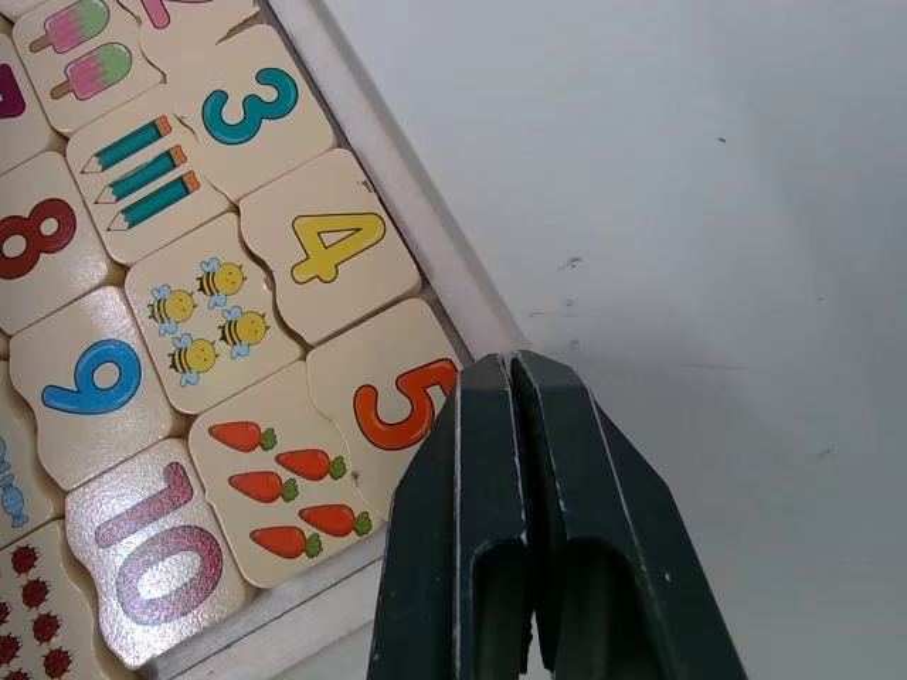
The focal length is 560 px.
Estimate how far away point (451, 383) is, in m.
0.108
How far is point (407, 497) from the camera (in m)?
0.067
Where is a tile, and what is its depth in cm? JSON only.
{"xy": [146, 537], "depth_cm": 10.7}
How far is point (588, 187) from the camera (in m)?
0.112
